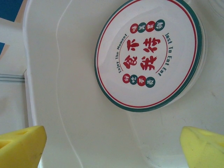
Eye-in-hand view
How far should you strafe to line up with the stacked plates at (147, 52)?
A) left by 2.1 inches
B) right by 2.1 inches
B
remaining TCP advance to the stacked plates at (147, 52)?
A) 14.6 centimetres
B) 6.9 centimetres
A
